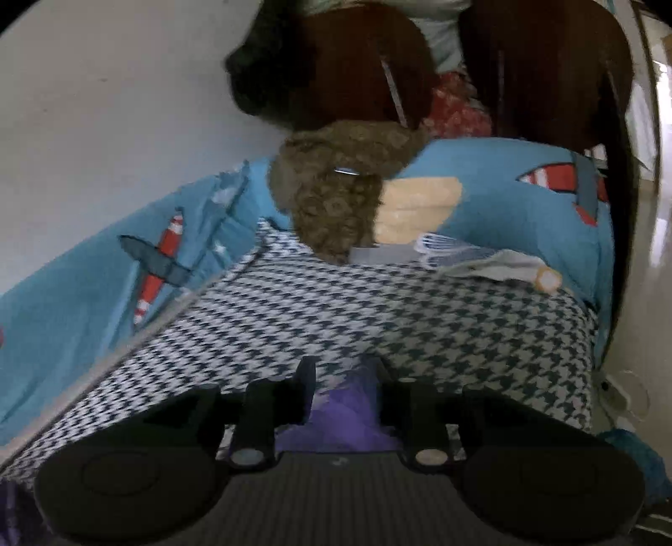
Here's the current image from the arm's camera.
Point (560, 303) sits 11.3 inches from the camera.
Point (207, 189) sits 19.9 inches from the camera.
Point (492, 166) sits 13.0 inches from the camera.
